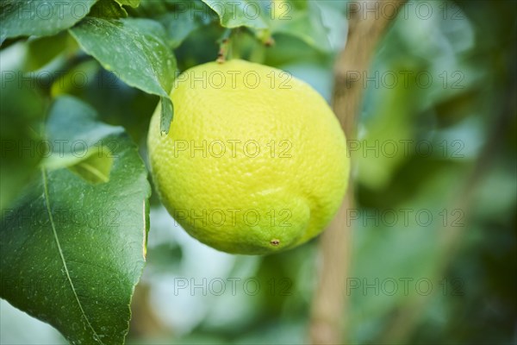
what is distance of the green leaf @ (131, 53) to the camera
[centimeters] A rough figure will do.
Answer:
approx. 35 centimeters
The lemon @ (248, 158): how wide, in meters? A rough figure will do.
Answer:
approx. 0.08 meters
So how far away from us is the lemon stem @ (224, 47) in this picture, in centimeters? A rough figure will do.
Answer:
approx. 40 centimeters
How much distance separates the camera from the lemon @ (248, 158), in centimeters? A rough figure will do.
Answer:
approx. 37 centimeters
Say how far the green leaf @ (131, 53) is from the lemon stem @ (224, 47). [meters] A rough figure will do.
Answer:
approx. 0.06 meters
